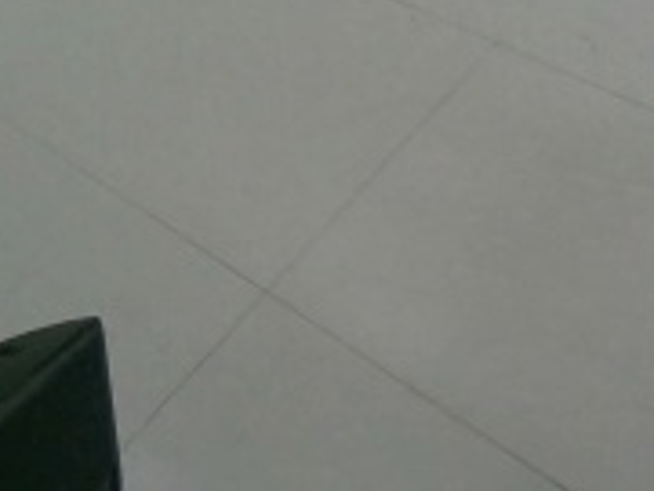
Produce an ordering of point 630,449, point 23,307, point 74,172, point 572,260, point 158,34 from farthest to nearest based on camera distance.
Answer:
point 158,34 > point 74,172 > point 23,307 > point 572,260 > point 630,449

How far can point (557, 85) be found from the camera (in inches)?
7.88

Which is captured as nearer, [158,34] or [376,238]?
[376,238]

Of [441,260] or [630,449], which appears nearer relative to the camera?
[630,449]

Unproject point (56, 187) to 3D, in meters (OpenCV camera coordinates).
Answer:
(-0.068, -0.014, 0.213)

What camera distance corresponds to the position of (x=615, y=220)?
0.175 meters

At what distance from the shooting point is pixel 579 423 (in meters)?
0.151

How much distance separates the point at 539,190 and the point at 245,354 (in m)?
0.078

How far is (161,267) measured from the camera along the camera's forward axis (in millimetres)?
193

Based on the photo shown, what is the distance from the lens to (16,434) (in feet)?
0.242

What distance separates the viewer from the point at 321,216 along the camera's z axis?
0.192 m

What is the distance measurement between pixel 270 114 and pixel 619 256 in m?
0.098

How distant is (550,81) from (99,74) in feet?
0.410

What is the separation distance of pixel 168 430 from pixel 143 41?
0.396 feet

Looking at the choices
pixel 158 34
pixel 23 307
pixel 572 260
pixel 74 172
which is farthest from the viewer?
pixel 158 34

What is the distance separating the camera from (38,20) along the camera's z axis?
25.2 centimetres

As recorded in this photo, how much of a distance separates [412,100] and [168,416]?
9.9 centimetres

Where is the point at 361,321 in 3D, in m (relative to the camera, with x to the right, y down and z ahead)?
(0.008, 0.017, 0.174)

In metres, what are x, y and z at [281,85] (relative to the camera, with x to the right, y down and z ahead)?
(-0.011, -0.043, 0.219)

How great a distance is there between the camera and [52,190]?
0.213 meters

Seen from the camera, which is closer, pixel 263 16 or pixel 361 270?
pixel 361 270

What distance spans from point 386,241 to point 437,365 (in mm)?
34

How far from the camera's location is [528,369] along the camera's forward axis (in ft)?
0.525
